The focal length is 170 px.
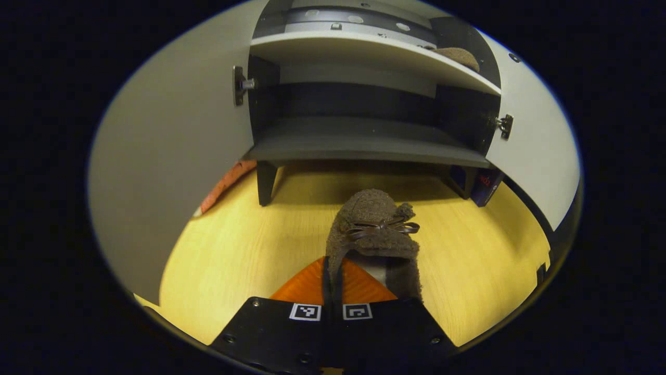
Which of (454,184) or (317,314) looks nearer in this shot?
(317,314)

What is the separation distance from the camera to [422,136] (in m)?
0.285

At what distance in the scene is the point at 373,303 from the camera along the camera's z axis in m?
0.065

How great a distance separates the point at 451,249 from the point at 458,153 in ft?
0.613

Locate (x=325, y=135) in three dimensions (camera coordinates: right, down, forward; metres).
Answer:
(-0.012, -0.099, 0.247)

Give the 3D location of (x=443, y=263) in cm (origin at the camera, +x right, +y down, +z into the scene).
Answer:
(16.0, 12.0, 18.0)

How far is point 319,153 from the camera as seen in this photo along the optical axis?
199mm

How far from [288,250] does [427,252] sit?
19.6 cm

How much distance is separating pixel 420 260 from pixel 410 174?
9.85 inches

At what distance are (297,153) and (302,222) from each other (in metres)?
0.115

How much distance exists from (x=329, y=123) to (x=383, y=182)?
0.180m

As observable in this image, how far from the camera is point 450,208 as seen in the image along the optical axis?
0.279m

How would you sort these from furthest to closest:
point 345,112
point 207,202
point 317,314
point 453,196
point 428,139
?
point 345,112
point 453,196
point 428,139
point 207,202
point 317,314

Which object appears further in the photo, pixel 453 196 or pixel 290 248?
pixel 453 196

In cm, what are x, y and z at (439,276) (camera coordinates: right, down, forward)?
(14.6, 13.3, 16.3)

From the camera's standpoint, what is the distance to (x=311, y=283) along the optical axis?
0.098 m

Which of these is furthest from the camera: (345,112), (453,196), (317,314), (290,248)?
(345,112)

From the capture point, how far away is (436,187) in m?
0.336

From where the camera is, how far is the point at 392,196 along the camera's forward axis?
30.2 centimetres

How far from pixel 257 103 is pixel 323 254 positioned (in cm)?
26.1

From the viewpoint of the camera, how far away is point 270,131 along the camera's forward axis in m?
0.262

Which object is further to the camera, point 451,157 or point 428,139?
point 428,139

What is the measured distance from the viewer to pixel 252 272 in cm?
16.4
